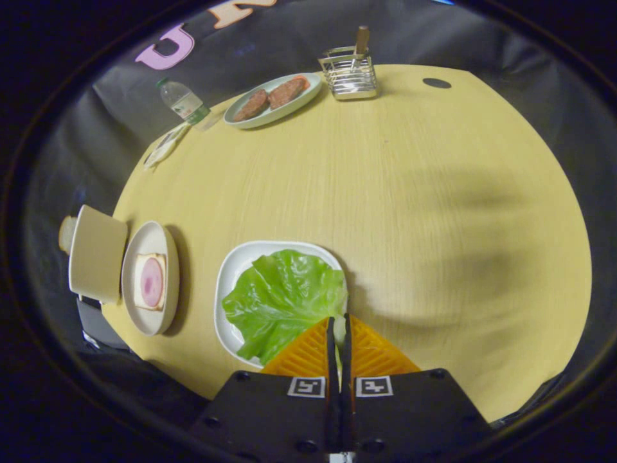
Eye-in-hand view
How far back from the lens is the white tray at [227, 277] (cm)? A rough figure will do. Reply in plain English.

In this image, the depth of the white tray at [227, 277] is roughly 22 centimeters.

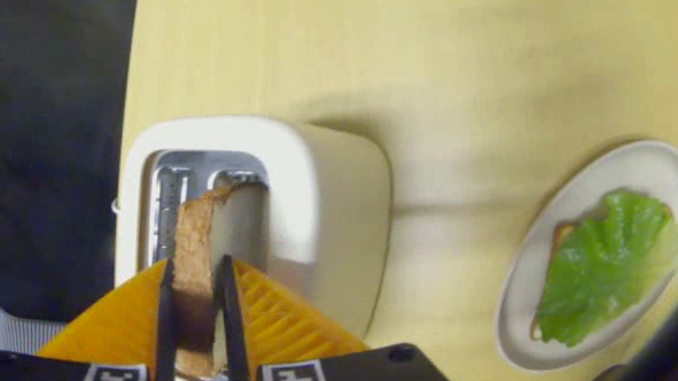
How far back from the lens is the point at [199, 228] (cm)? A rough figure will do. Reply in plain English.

In this image, the depth of the point at [199, 228] is roughly 13 centimeters.

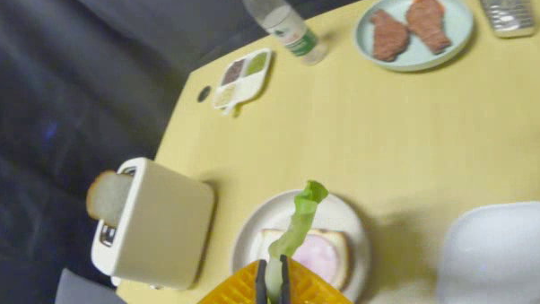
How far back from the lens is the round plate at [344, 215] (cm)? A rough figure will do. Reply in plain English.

In this image, the depth of the round plate at [344, 215] is roughly 34 centimeters.

